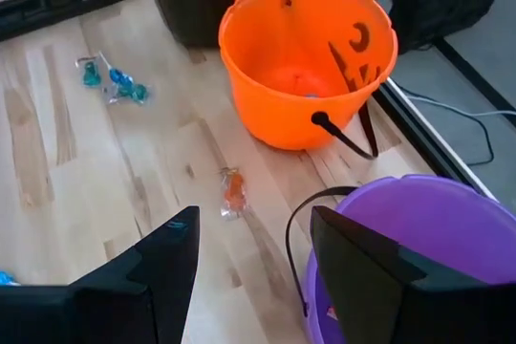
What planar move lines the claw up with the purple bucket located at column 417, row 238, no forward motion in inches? 7 inches to the right and 4 inches down
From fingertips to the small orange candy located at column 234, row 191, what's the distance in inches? approximately 11 inches
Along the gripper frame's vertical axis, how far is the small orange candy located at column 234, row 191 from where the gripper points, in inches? 4 inches down
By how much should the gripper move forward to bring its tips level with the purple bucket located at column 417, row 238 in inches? approximately 6 inches
